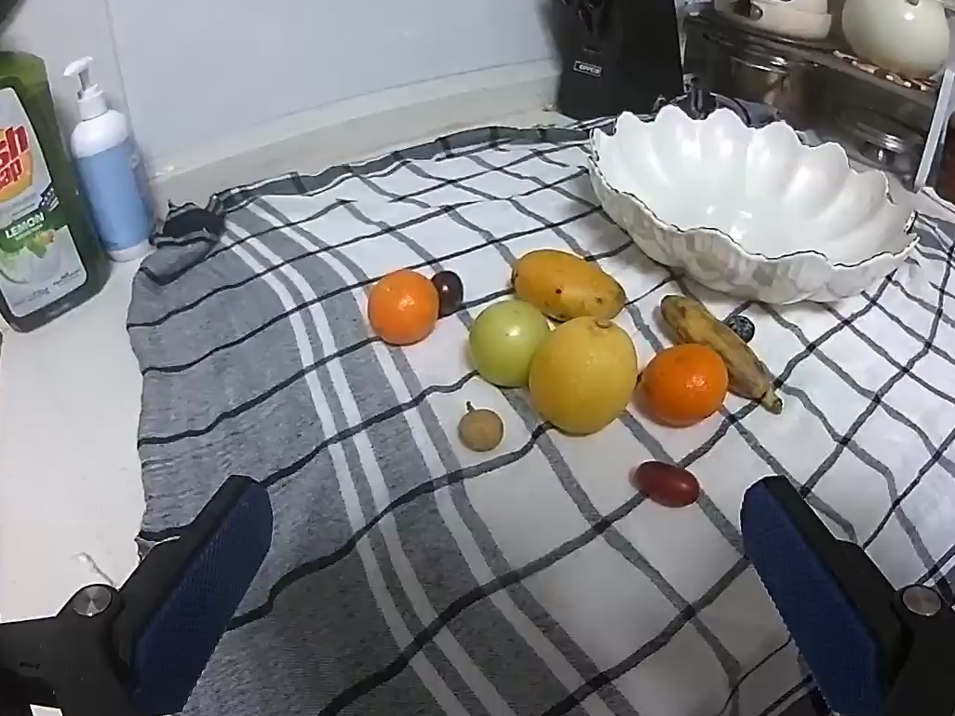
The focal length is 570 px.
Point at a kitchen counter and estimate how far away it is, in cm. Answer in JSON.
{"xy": [67, 430], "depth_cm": 29.2}
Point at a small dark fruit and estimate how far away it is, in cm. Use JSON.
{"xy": [742, 328], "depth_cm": 36.0}
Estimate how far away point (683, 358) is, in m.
0.301
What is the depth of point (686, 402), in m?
0.292
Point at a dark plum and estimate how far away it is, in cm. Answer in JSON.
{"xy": [449, 290], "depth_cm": 37.7}
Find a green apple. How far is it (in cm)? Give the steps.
Location: (511, 342)
Opposite edges: (486, 382), (522, 301)
Size in pixels = sqrt((522 - 486)^2 + (382 - 301)^2) = 89 px
Real size: about 5.0 cm
Distance from the camera = focal length * real size / size in pixels = 570 * 5.0 / 89 = 32.0 cm
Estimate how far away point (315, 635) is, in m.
0.211
